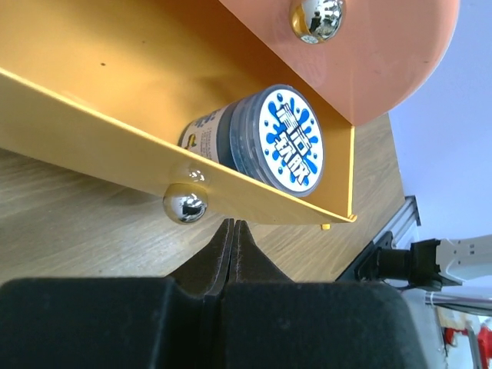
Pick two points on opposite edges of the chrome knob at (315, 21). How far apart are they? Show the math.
Physical size ≈ 2.0 cm
Opposite edges: (290, 21), (341, 21)
Size in the image = 341 - 290 = 51 px
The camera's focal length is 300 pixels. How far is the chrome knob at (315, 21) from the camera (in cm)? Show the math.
Depth = focal length · physical size / size in the image = 300 · 2.0 / 51 = 11.8 cm
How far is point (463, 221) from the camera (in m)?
0.79
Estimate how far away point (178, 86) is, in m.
0.20
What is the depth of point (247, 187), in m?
0.14
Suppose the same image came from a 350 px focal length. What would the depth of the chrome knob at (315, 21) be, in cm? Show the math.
Depth = focal length · physical size / size in the image = 350 · 2.0 / 51 = 13.7 cm
